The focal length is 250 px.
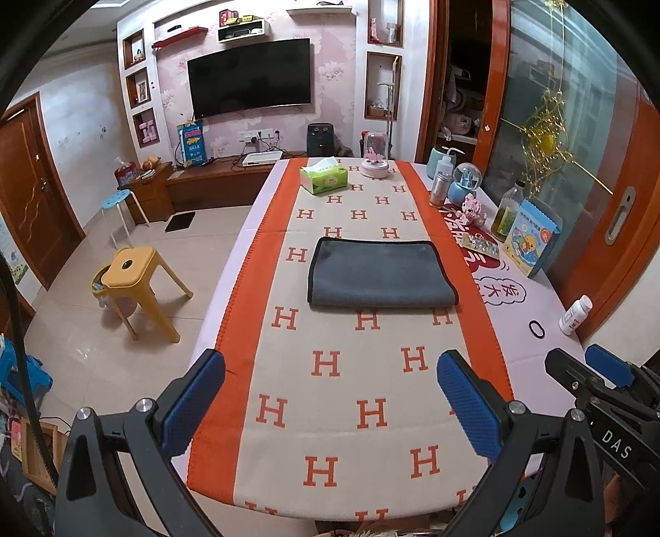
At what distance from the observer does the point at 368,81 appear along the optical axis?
1.61m

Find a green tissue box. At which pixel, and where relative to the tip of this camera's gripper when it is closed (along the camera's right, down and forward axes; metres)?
[324,179], offset (-0.013, -0.351, 0.627)

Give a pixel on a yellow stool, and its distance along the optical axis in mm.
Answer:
[136,281], 940 mm

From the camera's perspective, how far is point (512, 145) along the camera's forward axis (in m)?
0.67

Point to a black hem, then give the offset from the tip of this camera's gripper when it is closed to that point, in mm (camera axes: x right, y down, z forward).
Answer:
[375, 241], offset (111, -125, 460)

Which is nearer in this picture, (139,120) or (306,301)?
(306,301)

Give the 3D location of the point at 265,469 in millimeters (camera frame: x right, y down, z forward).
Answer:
(-88, 267, 275)

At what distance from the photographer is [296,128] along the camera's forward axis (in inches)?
78.36

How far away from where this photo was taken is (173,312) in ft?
4.46

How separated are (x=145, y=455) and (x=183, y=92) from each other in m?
2.69

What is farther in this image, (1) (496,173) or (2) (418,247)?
(1) (496,173)

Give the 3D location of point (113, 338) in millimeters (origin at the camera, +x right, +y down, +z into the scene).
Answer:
(-1418, 390, 1190)

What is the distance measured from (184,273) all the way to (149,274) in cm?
56.2

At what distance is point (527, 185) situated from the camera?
633 millimetres

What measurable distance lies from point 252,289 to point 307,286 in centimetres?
11.5

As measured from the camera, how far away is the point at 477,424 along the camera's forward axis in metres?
0.07

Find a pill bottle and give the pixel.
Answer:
[576, 315]

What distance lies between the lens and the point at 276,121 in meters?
1.94

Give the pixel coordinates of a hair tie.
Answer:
(536, 329)

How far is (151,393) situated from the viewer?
1.01 m

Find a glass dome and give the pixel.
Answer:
(375,155)

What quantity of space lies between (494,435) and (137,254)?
147.8 centimetres
